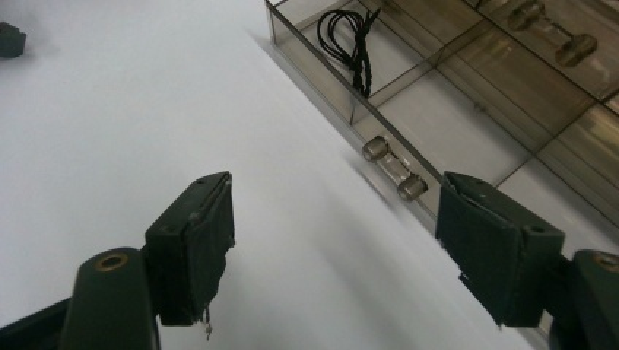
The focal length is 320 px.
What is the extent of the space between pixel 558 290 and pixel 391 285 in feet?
0.29

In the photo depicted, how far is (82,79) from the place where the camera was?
7.52 inches

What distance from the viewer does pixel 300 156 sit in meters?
0.17

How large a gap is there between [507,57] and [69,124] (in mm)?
264

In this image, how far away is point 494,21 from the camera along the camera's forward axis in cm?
15.5

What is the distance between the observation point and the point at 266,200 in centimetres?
16.3

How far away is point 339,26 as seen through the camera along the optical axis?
20.6cm

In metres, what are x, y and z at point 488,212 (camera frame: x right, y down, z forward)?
(0.043, 0.009, 0.075)

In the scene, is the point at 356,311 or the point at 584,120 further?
the point at 584,120

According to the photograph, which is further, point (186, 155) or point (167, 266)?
point (186, 155)

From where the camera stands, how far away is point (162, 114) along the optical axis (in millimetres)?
182

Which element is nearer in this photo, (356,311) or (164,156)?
(356,311)

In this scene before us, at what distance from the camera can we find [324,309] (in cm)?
14.3

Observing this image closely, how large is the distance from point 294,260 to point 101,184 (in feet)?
0.36

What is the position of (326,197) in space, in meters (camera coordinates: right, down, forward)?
(0.009, 0.012, 0.164)

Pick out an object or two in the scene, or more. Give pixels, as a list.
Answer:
- clear organizer box [467, 94]

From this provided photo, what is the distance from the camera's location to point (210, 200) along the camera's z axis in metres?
0.08

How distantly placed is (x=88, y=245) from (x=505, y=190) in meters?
0.21
